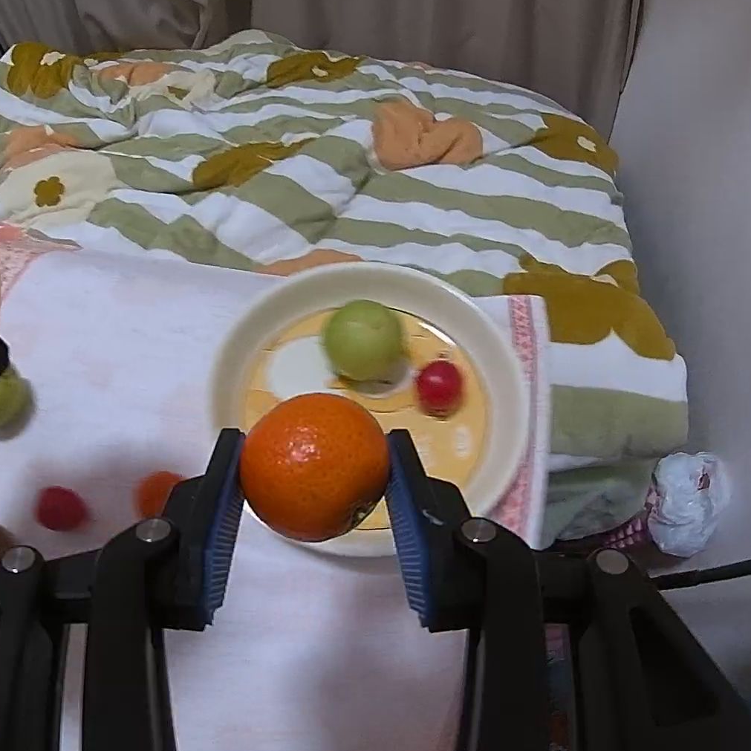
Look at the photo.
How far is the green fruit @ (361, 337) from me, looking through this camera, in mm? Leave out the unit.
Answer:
269
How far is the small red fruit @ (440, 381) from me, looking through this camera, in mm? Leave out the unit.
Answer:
270
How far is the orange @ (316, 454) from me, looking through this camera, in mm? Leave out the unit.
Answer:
95
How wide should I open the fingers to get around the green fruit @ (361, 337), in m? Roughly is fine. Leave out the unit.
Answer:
0.05
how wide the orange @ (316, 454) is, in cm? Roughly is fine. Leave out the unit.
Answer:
3
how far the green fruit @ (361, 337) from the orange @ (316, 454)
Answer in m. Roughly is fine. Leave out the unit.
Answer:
0.18
